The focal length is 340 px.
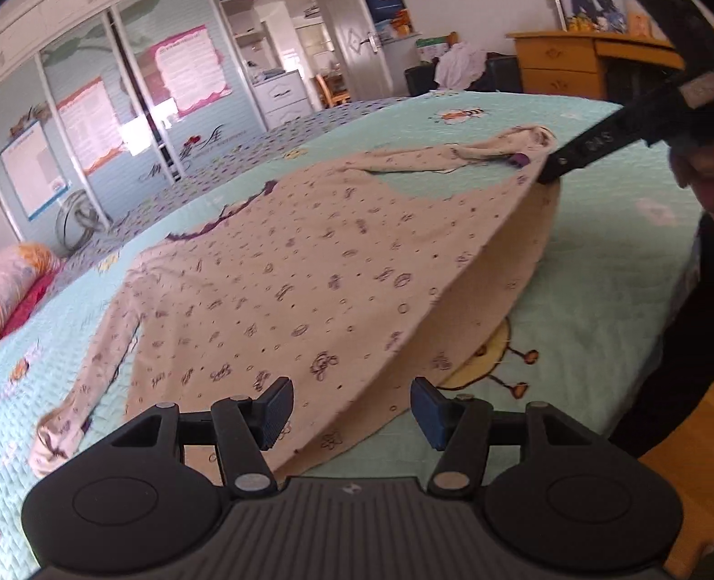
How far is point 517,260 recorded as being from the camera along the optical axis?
21.3cm

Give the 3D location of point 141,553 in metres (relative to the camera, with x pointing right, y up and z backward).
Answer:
(-0.034, -0.042, -0.033)

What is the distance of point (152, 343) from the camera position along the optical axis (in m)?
0.289

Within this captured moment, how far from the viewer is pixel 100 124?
1.629 meters

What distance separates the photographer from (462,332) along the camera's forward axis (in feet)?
0.637

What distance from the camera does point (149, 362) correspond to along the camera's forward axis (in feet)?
0.872

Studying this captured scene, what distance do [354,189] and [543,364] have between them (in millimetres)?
345

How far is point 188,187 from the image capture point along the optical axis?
1109 millimetres

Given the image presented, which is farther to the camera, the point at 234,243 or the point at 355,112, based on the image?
the point at 355,112

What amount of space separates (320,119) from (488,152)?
1.099m

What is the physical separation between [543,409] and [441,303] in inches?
5.16

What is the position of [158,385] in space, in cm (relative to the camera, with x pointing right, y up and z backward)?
(-16.6, -7.9, -23.9)

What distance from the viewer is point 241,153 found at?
4.145ft

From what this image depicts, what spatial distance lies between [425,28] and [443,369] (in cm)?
280.5

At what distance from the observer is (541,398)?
0.148 meters

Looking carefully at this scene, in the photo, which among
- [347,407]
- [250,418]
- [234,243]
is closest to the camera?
[250,418]

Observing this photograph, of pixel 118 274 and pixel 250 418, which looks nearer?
pixel 250 418
